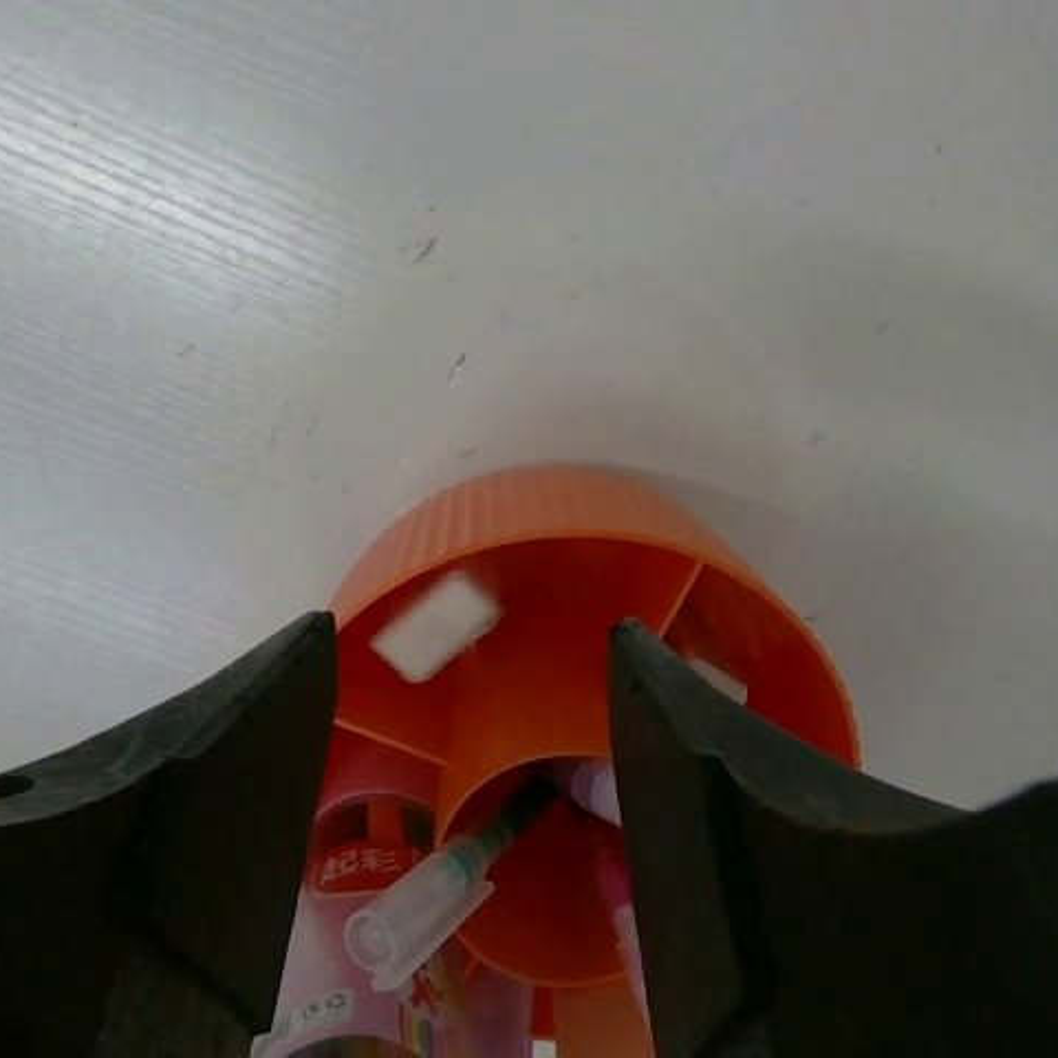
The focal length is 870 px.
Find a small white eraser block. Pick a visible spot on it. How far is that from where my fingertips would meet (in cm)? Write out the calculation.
Where the fingertips would meet: at (467, 634), depth ≈ 14.9 cm
Small white eraser block: at (455, 611), depth ≈ 21.2 cm
Ahead = object depth − fingertip depth = 21.2 − 14.9 = 6.3 cm
Right of the fingertips ≈ -0.6 cm
Down from the fingertips ≈ 0.3 cm
Distance = √(ahead² + right² + down²) = √(6.3² + (-0.6)² + 0.3²) = 6.3 cm
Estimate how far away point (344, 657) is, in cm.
21.5
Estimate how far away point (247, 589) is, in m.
0.298
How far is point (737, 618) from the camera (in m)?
0.223
